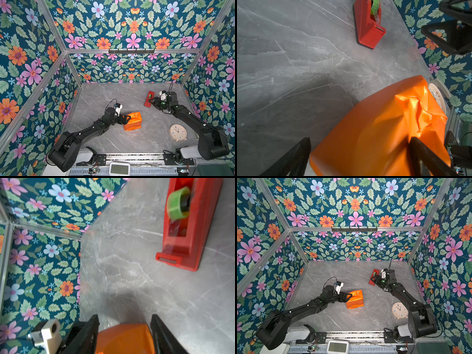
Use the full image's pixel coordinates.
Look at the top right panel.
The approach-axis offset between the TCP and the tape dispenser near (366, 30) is 24.8 centimetres.
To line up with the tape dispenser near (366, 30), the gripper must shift right.
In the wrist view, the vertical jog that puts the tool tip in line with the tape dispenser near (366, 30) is 8.3 centimetres up.
